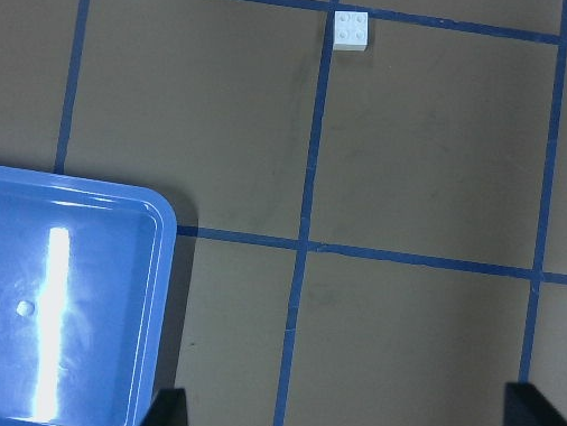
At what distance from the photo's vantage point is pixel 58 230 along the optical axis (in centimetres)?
51.7

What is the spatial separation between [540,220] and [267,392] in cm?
32.3

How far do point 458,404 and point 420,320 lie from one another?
9.2 centimetres

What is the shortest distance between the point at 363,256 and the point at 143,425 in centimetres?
40.7

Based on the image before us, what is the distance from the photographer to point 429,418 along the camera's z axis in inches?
20.28

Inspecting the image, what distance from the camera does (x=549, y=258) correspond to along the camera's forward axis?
0.515m

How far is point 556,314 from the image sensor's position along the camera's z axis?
0.515 m

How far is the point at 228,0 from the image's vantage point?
0.519m

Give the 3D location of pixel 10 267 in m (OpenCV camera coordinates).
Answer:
(-0.265, 0.053, 0.517)

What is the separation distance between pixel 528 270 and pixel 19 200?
50.8cm

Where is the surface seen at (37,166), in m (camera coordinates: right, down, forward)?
(-0.240, -0.046, 0.519)

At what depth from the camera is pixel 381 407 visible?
1.691 ft

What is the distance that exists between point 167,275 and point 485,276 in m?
0.311

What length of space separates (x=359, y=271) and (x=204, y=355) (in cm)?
17.3

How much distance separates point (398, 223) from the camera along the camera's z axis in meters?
0.517

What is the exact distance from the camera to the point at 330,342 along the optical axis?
20.32 inches

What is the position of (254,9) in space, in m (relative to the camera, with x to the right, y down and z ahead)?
(-0.028, -0.202, 0.519)

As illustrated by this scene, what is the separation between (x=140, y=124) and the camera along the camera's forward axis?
519mm
